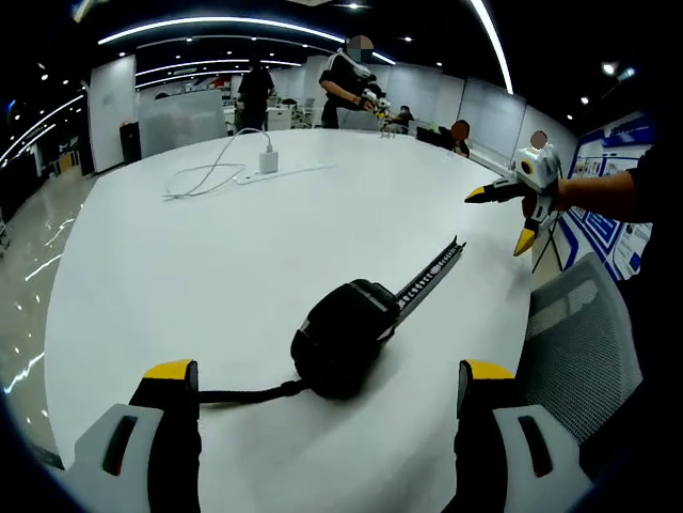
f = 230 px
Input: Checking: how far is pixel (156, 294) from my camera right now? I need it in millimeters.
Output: It's about 206 mm away.
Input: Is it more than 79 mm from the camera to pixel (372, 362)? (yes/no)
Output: yes
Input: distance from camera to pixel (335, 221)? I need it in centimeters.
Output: Depth: 37.9 cm.
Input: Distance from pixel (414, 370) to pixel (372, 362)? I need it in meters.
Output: About 0.044 m.
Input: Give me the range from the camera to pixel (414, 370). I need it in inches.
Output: Around 7.7 in.
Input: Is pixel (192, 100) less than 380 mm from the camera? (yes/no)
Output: no
